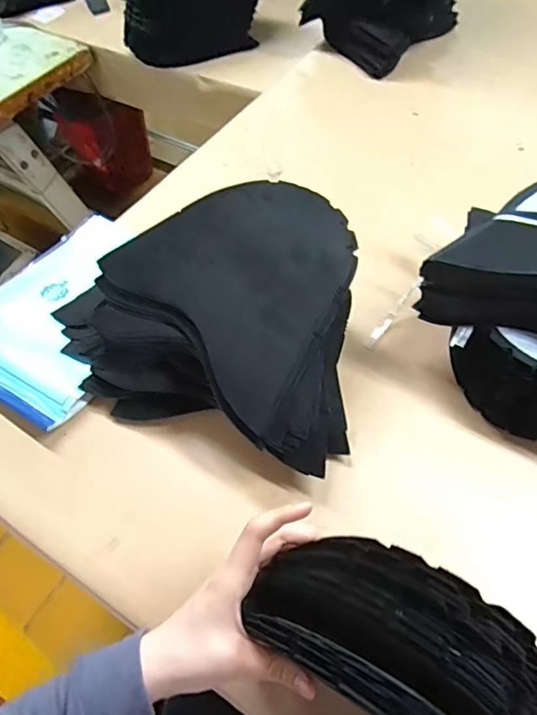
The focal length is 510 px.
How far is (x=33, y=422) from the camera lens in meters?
0.57

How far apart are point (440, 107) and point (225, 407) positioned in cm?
70.4

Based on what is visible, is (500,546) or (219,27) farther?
(219,27)

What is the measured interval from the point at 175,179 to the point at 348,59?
446 millimetres

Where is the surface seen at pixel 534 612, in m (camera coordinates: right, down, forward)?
(0.230, 0.220, 0.443)

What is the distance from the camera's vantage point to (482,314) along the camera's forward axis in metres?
0.53

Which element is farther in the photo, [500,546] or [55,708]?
[500,546]

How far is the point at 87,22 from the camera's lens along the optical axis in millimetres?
1234

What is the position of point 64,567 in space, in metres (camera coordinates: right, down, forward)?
(-0.197, 0.203, 0.495)

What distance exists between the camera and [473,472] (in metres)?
0.53

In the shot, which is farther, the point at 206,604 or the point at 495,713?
the point at 206,604

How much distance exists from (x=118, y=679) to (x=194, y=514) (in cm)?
18.5

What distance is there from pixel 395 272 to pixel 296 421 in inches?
12.19

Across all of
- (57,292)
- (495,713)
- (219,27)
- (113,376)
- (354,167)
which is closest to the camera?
(495,713)

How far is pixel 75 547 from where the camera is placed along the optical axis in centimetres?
50.2

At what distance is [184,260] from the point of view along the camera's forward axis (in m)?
0.53

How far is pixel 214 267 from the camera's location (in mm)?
526

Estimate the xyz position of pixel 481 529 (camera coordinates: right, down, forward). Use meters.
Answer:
(0.206, 0.166, 0.497)

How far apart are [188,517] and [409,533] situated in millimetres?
218

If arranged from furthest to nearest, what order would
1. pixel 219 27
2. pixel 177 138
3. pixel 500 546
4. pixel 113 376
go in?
pixel 177 138
pixel 219 27
pixel 113 376
pixel 500 546

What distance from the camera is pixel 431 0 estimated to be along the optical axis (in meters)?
0.90

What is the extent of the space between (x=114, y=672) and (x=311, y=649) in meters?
0.15

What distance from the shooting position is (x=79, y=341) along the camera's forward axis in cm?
61.1
